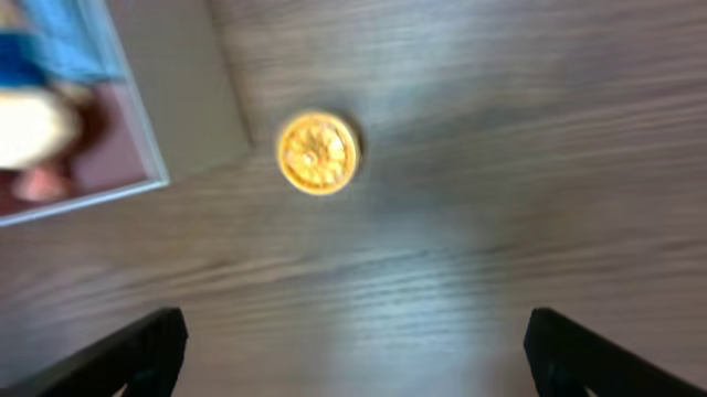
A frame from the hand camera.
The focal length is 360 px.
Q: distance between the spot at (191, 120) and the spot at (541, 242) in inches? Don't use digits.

nine inches

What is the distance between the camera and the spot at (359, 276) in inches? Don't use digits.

ten inches

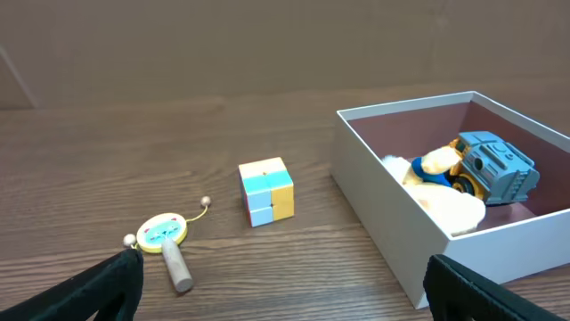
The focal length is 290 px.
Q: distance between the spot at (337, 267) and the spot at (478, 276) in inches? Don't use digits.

eight inches

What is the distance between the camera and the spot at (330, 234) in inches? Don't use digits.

twelve inches

